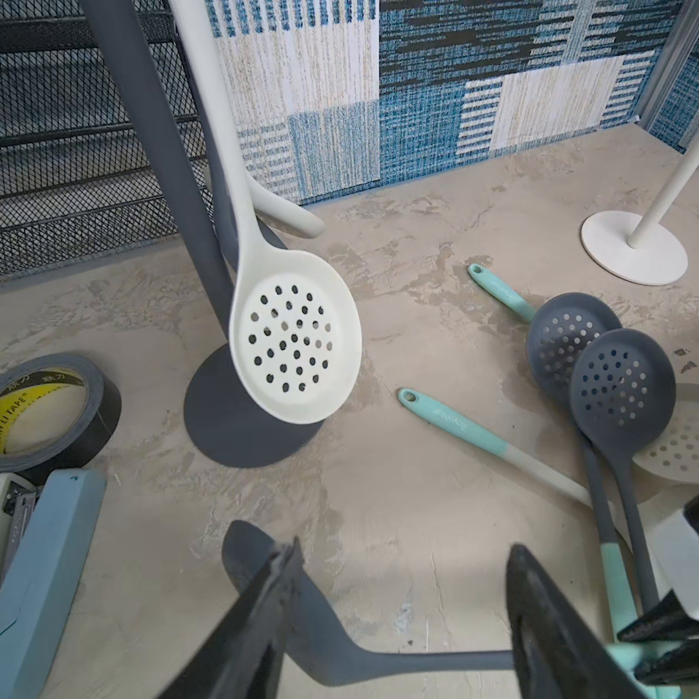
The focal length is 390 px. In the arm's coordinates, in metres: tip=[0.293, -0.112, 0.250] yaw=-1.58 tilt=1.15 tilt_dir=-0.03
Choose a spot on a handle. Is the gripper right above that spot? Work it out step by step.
Handle: pixel (419, 403)
Where the gripper would land: (389, 635)
Offset right in the image ≈ 0.024 m
Offset up in the image ≈ 0.168 m
Image right, in the arm's axes = (cos(yaw), sin(yaw)) = (cos(-1.58), sin(-1.58)) = (-0.009, -1.000)
Image up, in the arm's axes = (-sin(yaw), cos(yaw)) = (1.000, -0.009)
Move = offset right · image right + offset up · image up = 0.024 · (-0.009, -1.000) + 0.168 · (1.000, -0.009) = (0.168, -0.026) m
Target = tip + move = (0.293, -0.112) + (0.168, -0.026) = (0.461, -0.138) m
Distance to move = √(0.168² + (-0.026)²) = 0.170 m
Lined up (within 0.02 m)? 0.170 ≥ 0.02, so no
